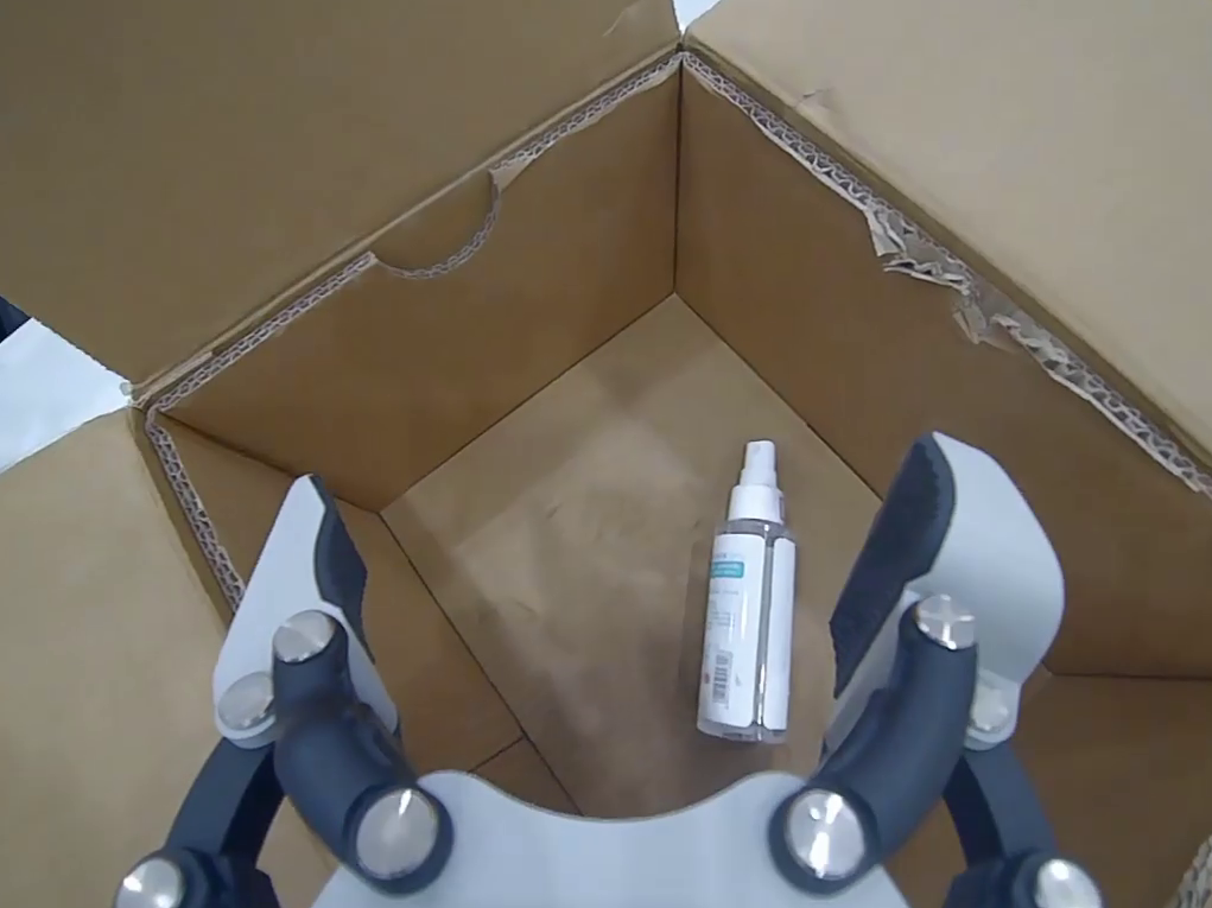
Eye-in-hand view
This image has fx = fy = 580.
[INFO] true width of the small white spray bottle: 1.5 inches.
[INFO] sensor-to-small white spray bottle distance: 10.0 inches.
